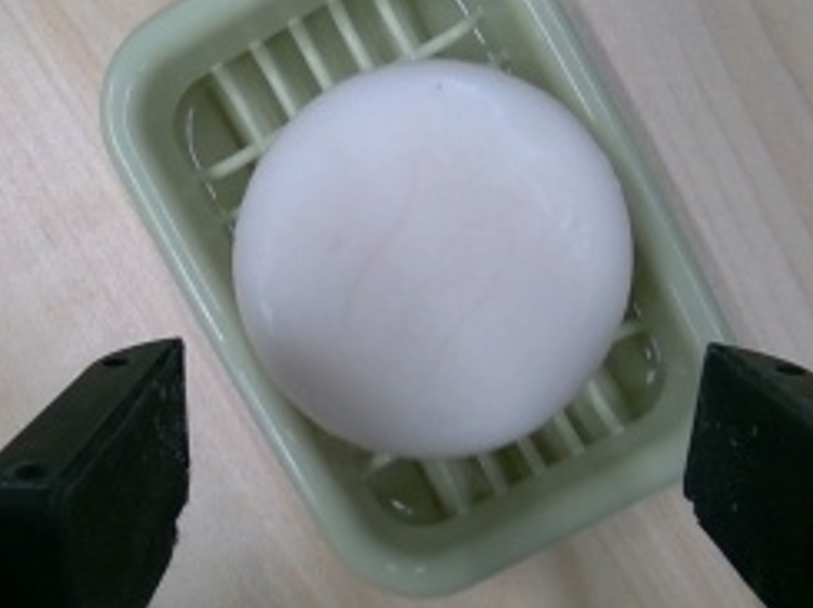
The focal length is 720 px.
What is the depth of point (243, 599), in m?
0.172
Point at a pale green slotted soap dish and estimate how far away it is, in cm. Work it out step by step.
Location: (350, 1)
Opposite edges: (221, 353), (621, 130)
Span in the image = sqrt((621 - 221)**2 + (353 - 130)**2) = 458 px
Actual span ~ 8.2 cm
Distance = focal length * actual span / span in the image = 720 * 8.2 / 458 = 12.9 cm
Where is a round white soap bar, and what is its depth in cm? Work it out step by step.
Location: (433, 260)
Opposite edges: (291, 401), (572, 119)
Span in the image = sqrt((572 - 291)**2 + (401 - 119)**2) = 398 px
Actual span ~ 6.3 cm
Distance = focal length * actual span / span in the image = 720 * 6.3 / 398 = 11.4 cm
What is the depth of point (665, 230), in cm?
13.1
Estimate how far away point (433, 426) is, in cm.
11.6
